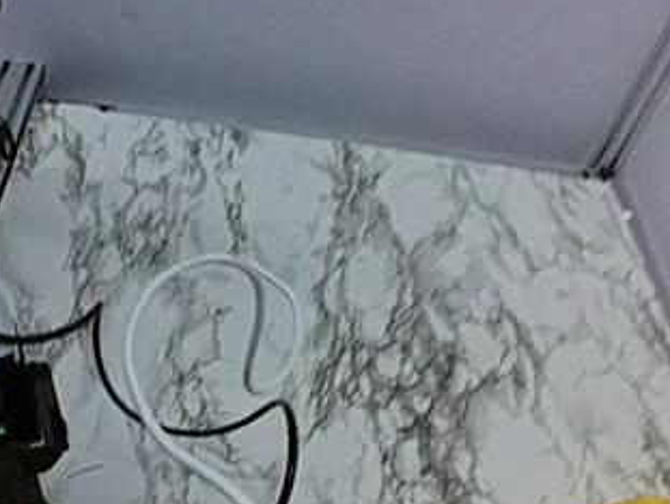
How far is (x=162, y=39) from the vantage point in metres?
0.785

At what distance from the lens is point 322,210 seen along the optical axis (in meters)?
0.749

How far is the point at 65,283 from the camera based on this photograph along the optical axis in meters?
0.611

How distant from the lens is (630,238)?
2.781 ft

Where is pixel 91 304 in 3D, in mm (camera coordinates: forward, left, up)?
(604, 205, -46)

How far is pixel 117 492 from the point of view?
19.85 inches

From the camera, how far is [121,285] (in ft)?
2.055

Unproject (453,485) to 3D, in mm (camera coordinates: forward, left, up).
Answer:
(578, -97, -189)

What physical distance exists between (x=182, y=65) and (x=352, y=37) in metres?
0.196

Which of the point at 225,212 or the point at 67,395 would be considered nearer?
the point at 67,395

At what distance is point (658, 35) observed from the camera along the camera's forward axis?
83.4 centimetres

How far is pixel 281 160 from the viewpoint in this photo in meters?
0.785

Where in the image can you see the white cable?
(166, 436)

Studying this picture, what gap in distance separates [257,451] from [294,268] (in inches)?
7.55

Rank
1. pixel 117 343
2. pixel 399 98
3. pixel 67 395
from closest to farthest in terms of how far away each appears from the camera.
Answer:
1. pixel 67 395
2. pixel 117 343
3. pixel 399 98

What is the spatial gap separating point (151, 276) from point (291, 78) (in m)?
0.320

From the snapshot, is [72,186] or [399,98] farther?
[399,98]

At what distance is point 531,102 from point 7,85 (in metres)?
0.628
